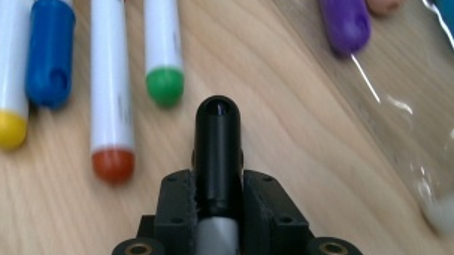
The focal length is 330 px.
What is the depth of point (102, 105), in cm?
11.4
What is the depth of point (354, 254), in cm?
6.4
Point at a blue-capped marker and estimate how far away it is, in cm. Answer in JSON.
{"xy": [50, 66], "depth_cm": 11.9}
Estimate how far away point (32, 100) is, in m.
0.13
